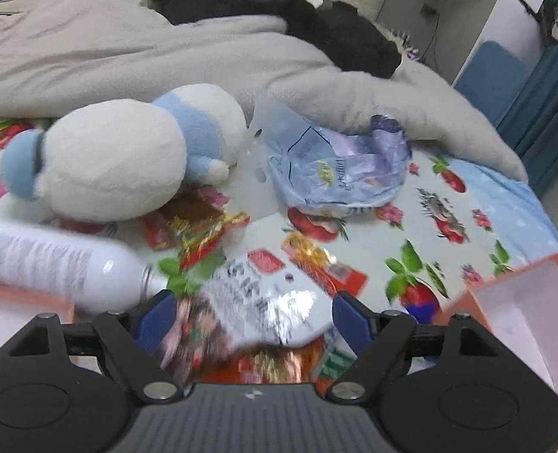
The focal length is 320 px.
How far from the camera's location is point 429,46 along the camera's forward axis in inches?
65.23

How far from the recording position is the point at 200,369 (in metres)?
0.203

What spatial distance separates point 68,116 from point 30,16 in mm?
577

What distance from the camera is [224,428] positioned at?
0.049m

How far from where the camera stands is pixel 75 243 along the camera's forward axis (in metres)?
0.203

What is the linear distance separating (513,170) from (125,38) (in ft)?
3.271

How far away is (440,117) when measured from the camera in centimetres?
60.6

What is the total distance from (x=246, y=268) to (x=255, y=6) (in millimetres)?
579

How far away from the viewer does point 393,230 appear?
1.380 ft

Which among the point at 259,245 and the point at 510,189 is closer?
the point at 259,245

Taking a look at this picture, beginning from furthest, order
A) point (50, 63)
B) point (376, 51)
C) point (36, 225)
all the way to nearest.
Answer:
point (376, 51) → point (50, 63) → point (36, 225)

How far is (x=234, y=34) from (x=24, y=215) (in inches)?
17.20

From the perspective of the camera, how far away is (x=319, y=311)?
0.266 m

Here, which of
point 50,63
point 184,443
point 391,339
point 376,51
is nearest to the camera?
point 184,443

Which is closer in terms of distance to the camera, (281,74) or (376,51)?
(281,74)

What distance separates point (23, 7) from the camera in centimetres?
49.6

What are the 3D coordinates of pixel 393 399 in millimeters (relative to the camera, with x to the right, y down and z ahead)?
(24, 36, 56)

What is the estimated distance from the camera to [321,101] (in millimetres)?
467

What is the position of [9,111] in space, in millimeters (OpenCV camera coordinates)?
(-369, -160, 300)

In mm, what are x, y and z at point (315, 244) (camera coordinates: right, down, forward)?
(38, 18, 331)

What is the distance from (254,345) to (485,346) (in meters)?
0.188

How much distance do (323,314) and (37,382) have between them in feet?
0.777

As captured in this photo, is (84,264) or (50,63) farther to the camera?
(50,63)
